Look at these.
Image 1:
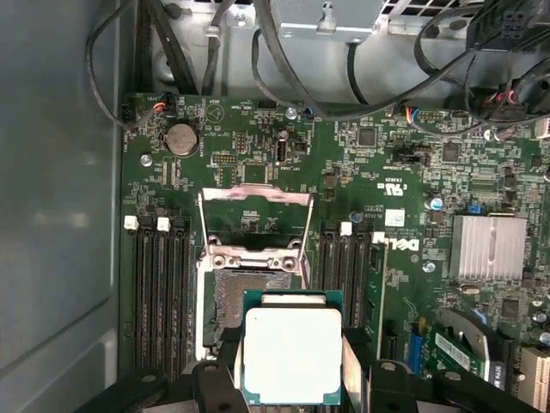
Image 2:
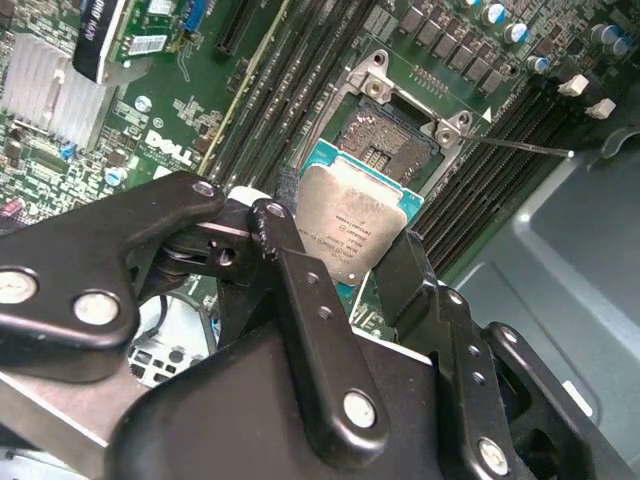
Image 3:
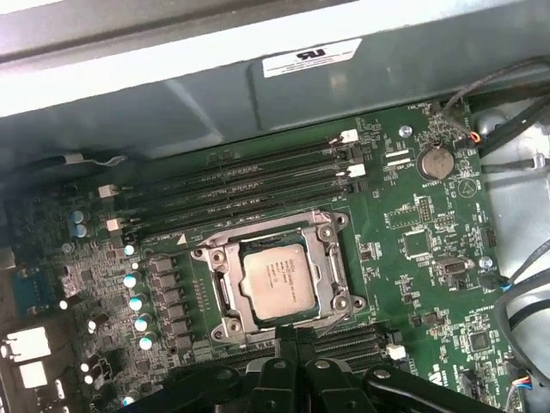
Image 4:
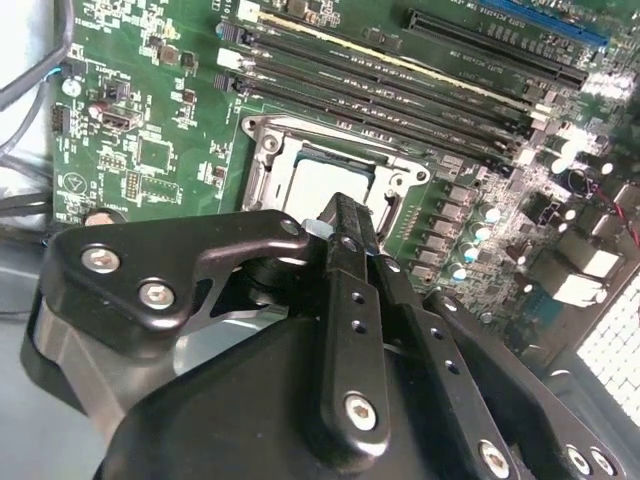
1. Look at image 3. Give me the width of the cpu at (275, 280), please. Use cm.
4.4 centimetres
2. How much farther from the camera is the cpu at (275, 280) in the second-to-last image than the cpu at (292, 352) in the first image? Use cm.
7.2 centimetres
